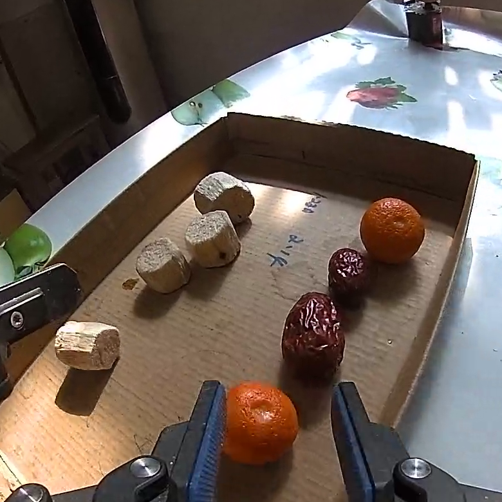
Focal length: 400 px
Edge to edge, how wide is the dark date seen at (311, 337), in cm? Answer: Approx. 2.7 centimetres
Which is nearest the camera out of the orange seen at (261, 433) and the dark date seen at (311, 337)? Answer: The orange
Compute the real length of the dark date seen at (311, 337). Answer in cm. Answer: Approx. 4.0 centimetres
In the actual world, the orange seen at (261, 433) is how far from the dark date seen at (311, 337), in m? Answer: Approx. 0.045 metres
